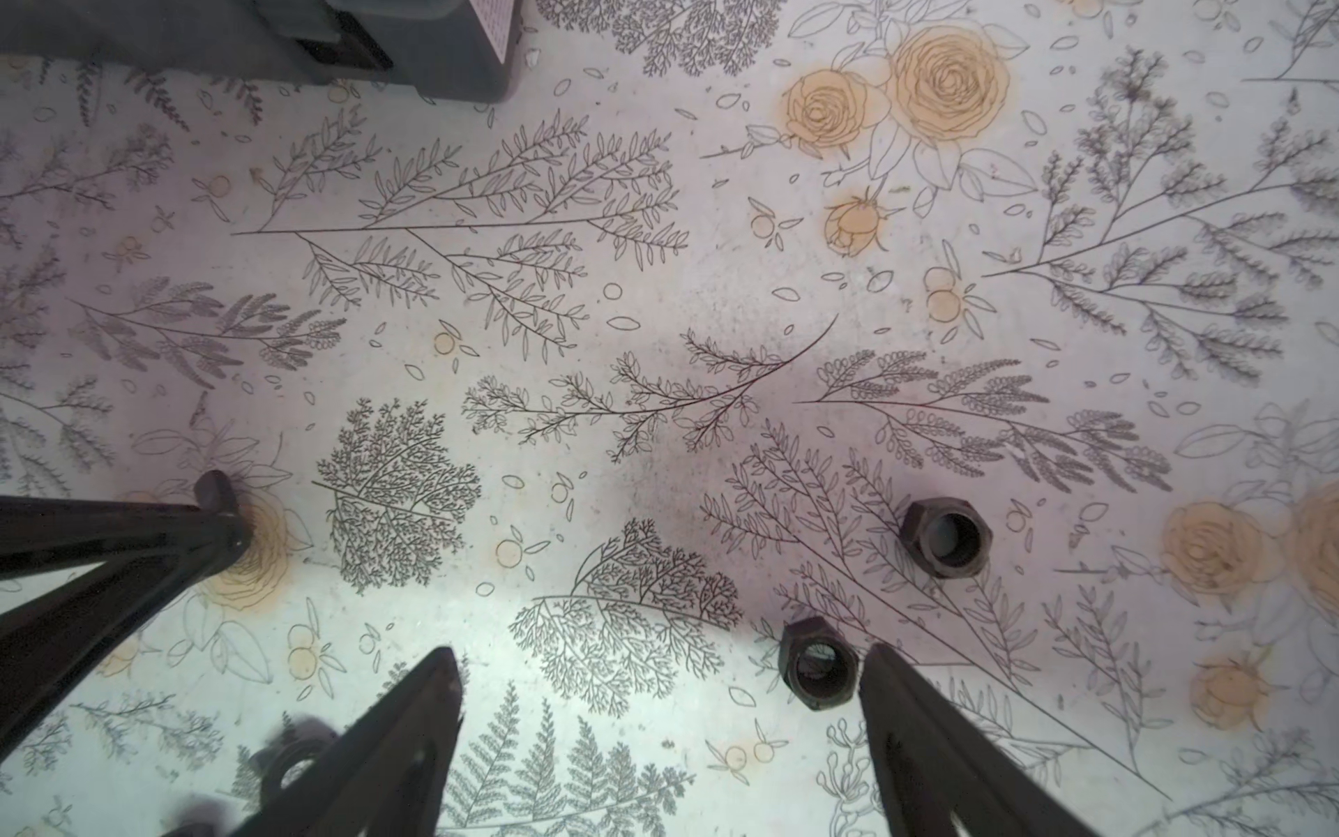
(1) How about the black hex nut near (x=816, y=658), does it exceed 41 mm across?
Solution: nope
